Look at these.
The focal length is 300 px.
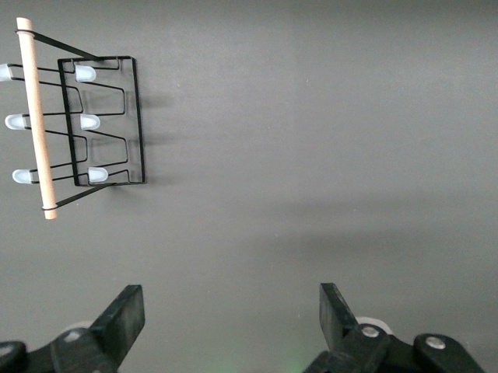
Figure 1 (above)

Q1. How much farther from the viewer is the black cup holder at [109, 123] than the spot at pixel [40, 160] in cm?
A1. 15.8

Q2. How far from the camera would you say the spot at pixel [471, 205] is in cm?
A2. 57.6

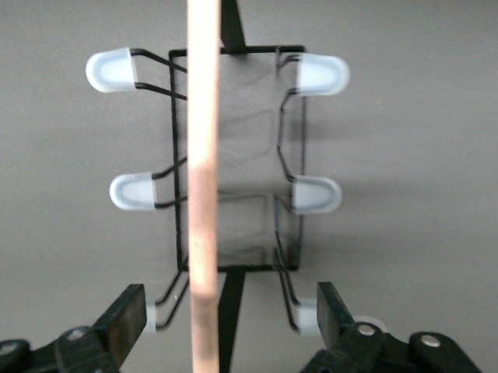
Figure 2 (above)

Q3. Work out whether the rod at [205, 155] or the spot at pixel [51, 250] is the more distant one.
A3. spot at pixel [51, 250]

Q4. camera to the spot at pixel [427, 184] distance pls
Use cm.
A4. 30.5

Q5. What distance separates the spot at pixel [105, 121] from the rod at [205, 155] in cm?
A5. 22.2

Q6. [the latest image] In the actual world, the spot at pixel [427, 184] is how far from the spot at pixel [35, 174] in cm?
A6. 40.6

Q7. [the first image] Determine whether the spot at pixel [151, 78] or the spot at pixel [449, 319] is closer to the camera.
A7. spot at pixel [151, 78]

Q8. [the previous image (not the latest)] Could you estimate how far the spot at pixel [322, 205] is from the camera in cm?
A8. 57.4

